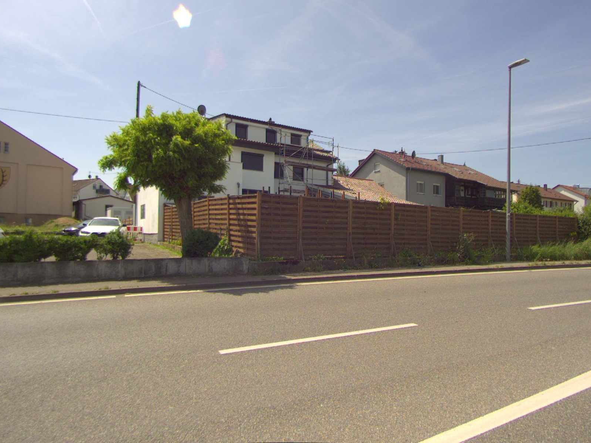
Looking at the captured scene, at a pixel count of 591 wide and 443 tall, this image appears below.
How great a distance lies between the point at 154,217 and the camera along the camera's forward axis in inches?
780

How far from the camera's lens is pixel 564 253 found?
55.3 feet

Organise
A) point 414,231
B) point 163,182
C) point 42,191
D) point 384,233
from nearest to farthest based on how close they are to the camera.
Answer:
1. point 163,182
2. point 384,233
3. point 414,231
4. point 42,191

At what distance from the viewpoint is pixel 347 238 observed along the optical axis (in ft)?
38.6

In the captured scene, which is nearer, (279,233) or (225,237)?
(279,233)

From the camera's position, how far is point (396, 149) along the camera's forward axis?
148ft

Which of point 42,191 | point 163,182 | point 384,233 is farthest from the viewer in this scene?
point 42,191

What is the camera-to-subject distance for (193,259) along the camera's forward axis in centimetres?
938

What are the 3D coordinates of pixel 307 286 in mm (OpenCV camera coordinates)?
(277, 1451, 8410)

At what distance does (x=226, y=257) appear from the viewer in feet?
31.8

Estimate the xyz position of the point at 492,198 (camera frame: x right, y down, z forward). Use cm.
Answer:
(2344, -267, 4367)

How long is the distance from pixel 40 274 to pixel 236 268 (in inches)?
173

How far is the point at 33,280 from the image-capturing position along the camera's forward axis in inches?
306

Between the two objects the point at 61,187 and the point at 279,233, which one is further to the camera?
the point at 61,187

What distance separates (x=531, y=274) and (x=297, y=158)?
69.1 ft

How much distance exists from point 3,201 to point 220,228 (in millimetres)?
45400

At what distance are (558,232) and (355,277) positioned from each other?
48.8ft

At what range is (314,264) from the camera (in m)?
10.7

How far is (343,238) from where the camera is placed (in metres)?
11.7

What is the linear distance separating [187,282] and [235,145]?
18002 millimetres

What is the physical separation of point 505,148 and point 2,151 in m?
52.4

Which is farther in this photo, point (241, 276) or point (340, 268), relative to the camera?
point (340, 268)

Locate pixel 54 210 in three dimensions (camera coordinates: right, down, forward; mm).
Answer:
(-31141, -1379, 46566)
